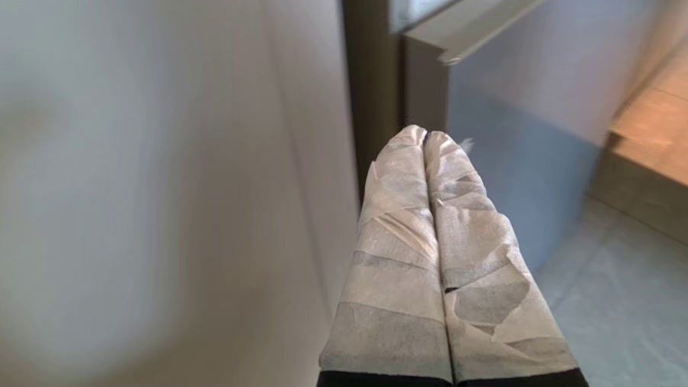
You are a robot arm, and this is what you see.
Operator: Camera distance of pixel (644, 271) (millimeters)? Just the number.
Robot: 1111
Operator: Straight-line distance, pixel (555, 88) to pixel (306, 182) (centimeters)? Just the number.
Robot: 35.2
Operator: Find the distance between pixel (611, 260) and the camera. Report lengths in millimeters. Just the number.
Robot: 1140
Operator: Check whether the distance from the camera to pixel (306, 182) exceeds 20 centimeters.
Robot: yes
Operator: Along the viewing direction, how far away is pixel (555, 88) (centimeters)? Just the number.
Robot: 59.0
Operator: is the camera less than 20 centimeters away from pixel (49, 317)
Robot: no
